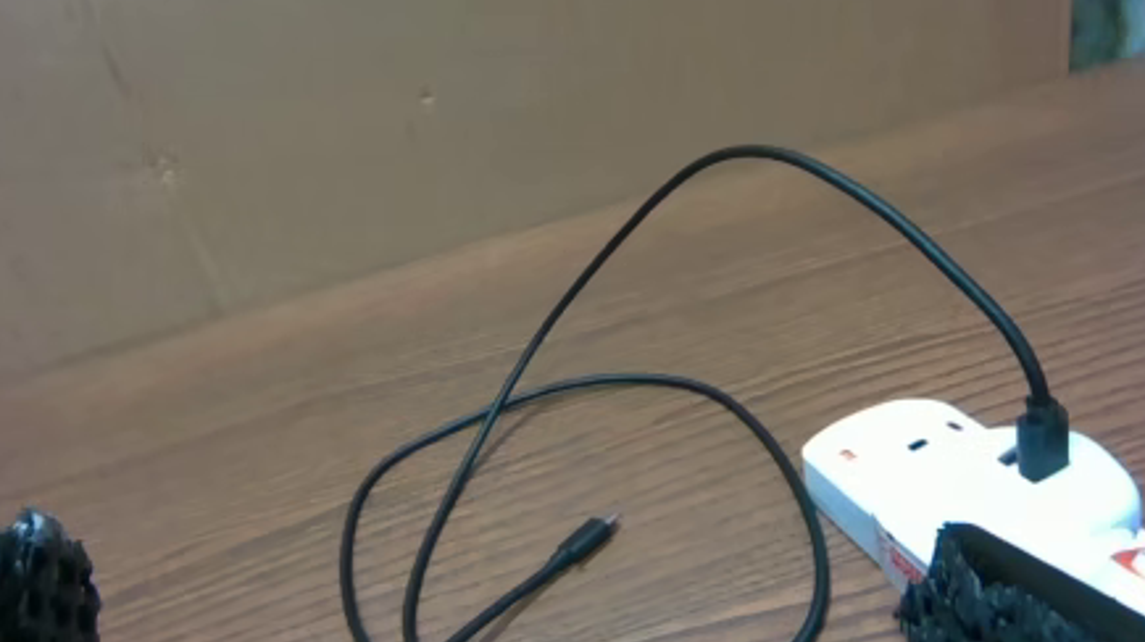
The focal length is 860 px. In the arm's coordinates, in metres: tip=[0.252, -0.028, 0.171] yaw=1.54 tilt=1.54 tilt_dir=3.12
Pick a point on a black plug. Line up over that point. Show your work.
Black plug: pixel (1043, 424)
Going straight down, the gripper lands: below the picture
Error right in the picture: about 0.133 m
Error up in the picture: about 0.140 m
Picture right, in the arm's axes = (cos(yaw), sin(yaw)) = (cos(1.54), sin(1.54)) = (0.031, 1.000)
Picture up, in the arm's axes = (-sin(yaw), cos(yaw)) = (-1.000, 0.031)
Move = error right * picture right + error up * picture up = 0.133 * (0.031, 1.000) + 0.140 * (-1.000, 0.031) = (-0.136, 0.137) m
New position = tip + move = (0.252, -0.028) + (-0.136, 0.137) = (0.116, 0.109) m
Distance to move = sqrt((-0.136)^2 + 0.137^2) = 0.193 m
Lined up before moving (within 0.02 m)? 0.193 >= 0.02, so no
